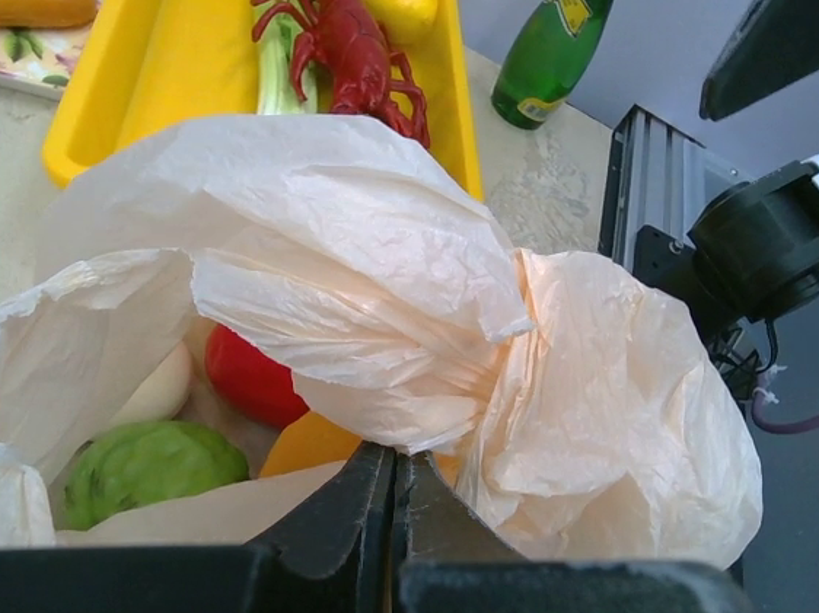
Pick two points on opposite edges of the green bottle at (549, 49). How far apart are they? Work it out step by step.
Real span ≈ 6.7 cm
Edges: (518, 33), (585, 69)
Span in the image = √((585 - 518)² + (69 - 33)²) = 76 px
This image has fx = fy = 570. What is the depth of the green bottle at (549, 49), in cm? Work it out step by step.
Distance from the camera = focal length · real span / span in the image = 570 · 6.7 / 76 = 50.2 cm
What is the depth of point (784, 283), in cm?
35.3
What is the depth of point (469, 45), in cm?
63.1
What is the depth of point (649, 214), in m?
0.554
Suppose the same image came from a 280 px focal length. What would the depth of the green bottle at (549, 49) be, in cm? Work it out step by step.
Distance from the camera = focal length · real span / span in the image = 280 · 6.7 / 76 = 24.7 cm
